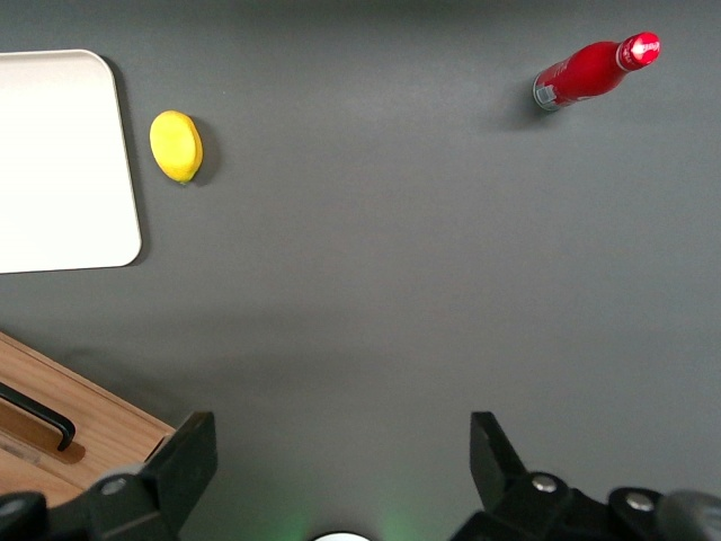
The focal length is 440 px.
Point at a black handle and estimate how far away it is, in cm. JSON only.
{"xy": [43, 415], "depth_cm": 48.6}
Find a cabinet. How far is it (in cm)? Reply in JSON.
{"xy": [101, 434], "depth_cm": 55.0}
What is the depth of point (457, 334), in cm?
62.3
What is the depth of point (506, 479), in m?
0.103
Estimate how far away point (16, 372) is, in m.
0.553
